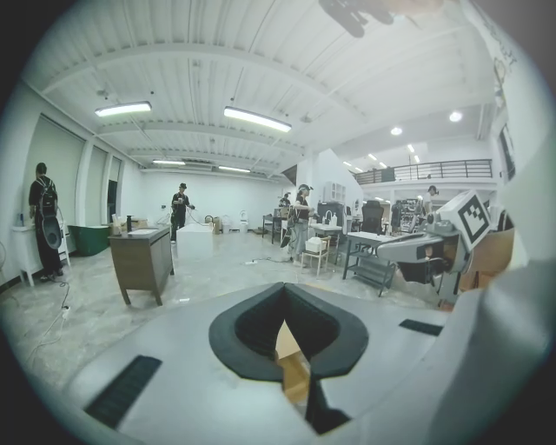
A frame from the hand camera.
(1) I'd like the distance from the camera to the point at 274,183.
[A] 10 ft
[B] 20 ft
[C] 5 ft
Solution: B
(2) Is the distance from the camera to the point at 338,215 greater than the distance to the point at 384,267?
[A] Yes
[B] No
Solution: A
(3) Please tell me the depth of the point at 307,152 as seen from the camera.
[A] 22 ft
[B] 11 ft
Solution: B
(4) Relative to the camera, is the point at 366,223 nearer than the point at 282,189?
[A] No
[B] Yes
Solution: B
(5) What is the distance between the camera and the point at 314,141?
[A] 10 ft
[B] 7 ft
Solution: A
